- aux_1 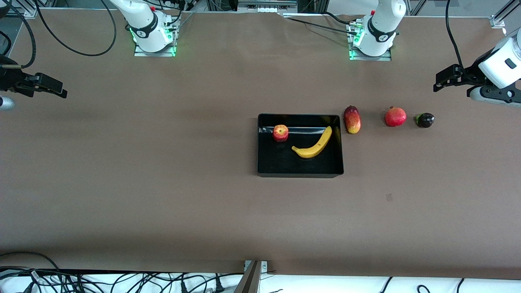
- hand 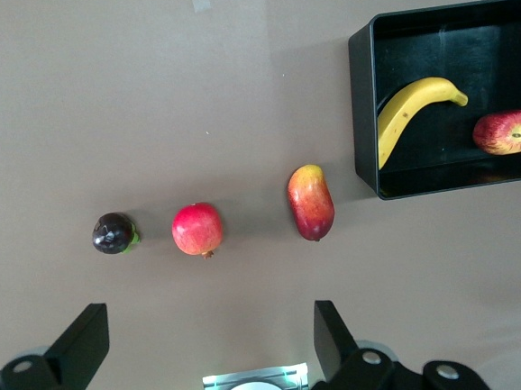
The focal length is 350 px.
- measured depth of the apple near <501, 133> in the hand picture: 511 mm
